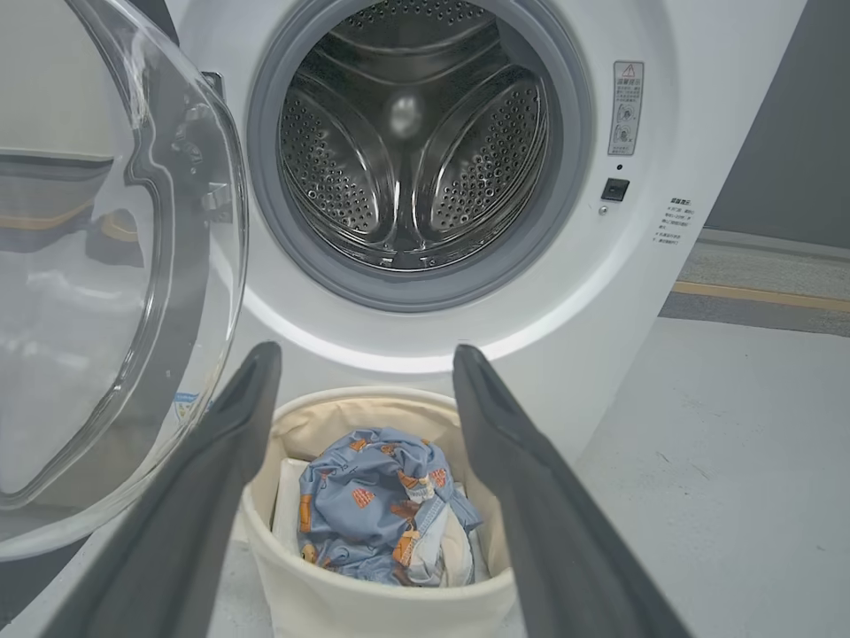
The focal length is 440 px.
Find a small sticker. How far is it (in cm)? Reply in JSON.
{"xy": [628, 69], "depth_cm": 37.0}
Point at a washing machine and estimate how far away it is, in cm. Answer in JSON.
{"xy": [380, 184], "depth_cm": 74.1}
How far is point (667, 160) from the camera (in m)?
0.400
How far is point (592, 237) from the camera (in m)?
0.459
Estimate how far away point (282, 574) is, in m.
0.376
